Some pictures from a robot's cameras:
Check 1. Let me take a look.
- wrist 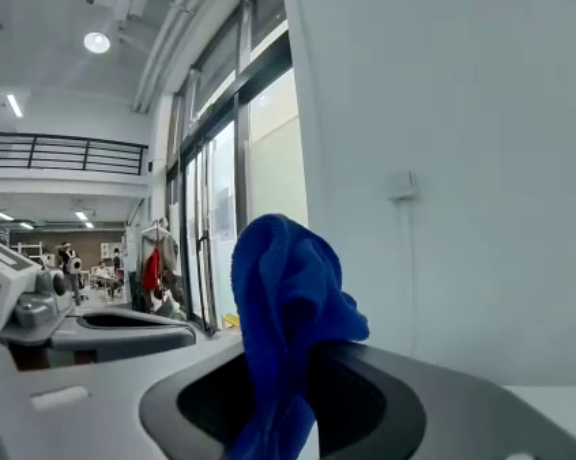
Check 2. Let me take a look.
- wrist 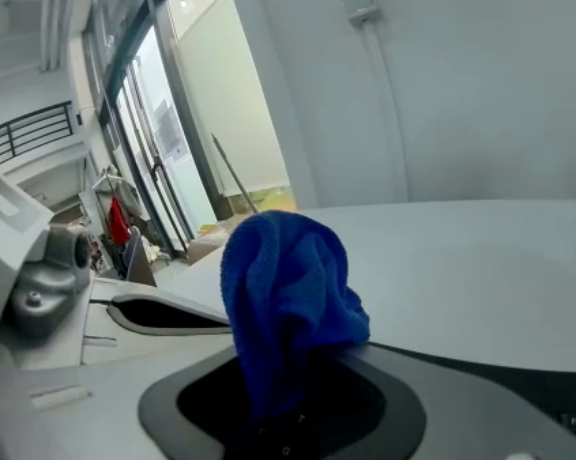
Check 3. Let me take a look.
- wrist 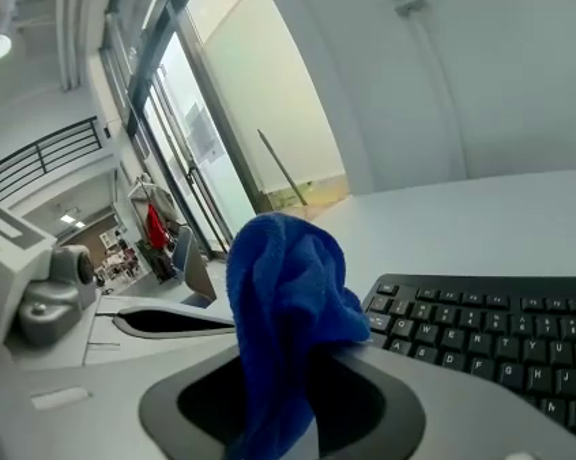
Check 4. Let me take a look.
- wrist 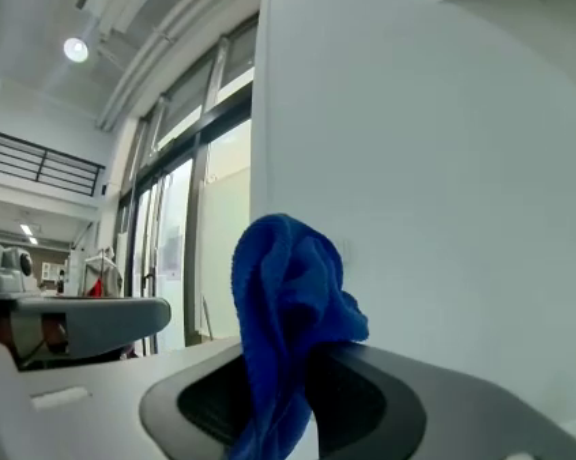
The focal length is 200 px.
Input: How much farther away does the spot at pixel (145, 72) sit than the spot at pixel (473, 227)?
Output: By about 2.29 meters.
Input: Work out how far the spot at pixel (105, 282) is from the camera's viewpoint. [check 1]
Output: The camera is 4.27 meters from the spot at pixel (105, 282).
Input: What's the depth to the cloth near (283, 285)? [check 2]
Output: The camera is 0.09 meters from the cloth near (283, 285).
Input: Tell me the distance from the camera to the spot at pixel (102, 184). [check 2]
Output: 2.09 meters.
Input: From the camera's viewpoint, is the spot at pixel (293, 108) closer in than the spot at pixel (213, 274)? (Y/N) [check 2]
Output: N
